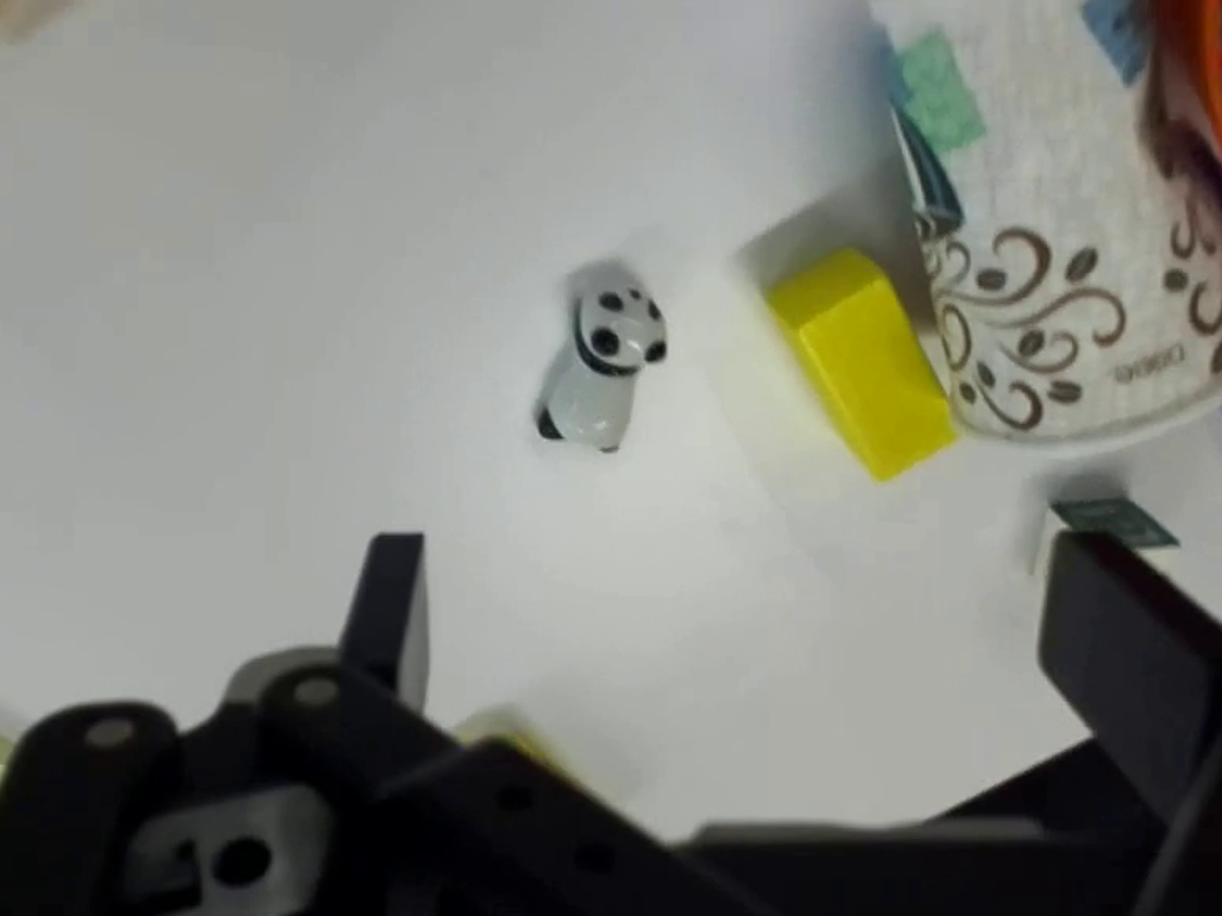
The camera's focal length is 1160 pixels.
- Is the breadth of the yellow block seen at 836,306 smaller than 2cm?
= No.
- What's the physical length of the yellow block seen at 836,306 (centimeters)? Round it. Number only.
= 7
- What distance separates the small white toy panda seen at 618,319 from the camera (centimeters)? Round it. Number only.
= 34
